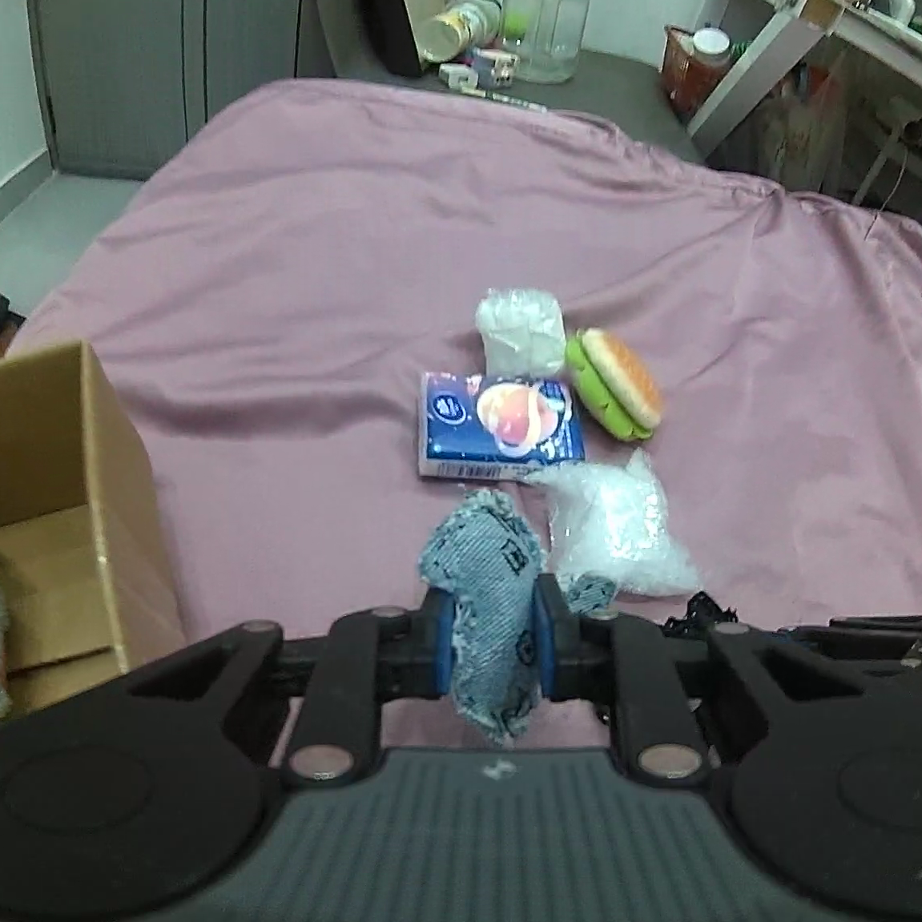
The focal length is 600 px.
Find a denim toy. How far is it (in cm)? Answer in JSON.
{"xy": [491, 617], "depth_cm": 14.1}
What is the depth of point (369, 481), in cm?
26.8
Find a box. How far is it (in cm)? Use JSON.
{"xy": [64, 472], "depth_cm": 20.1}
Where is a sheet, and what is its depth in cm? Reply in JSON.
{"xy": [343, 247], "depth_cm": 35.0}
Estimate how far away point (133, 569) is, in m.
0.15
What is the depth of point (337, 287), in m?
0.33
